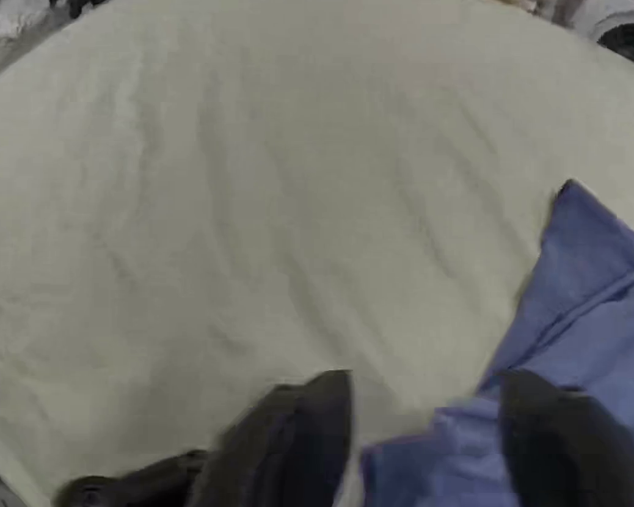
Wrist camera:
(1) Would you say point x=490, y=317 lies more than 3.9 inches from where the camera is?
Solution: yes
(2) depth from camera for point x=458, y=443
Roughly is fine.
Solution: 6 inches
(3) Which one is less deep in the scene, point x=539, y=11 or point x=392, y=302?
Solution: point x=392, y=302
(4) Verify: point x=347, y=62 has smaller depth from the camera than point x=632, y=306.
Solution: no
